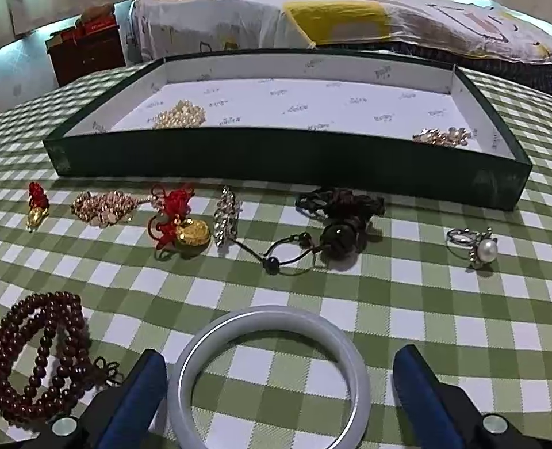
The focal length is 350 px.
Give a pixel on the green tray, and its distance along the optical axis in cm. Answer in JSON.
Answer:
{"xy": [287, 155], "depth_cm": 19.5}

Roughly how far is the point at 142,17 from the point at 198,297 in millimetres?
2026

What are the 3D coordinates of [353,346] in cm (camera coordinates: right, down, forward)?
(2.8, 4.3, 11.9)

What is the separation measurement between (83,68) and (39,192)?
2116mm

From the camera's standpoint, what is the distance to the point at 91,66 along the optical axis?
181.5 centimetres

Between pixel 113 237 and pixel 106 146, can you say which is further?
pixel 106 146

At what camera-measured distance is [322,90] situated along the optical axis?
1.090 ft

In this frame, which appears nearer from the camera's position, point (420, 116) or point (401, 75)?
point (420, 116)

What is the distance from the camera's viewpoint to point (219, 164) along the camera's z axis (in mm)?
211

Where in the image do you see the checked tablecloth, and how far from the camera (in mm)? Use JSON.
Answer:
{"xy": [545, 328], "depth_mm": 120}

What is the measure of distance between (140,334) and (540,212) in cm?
24.1

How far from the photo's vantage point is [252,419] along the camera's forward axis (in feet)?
0.349

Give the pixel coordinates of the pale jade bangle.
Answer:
(268, 396)

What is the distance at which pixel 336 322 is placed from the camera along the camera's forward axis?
135 millimetres

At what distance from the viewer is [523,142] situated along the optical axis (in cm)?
25.9

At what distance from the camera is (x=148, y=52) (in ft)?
5.445

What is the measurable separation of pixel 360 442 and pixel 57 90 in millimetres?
652

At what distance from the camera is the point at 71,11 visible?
1741 mm

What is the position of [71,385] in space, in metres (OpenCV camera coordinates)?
(-0.080, 0.060, 0.110)

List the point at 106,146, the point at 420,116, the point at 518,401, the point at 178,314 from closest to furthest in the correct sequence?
1. the point at 518,401
2. the point at 178,314
3. the point at 106,146
4. the point at 420,116
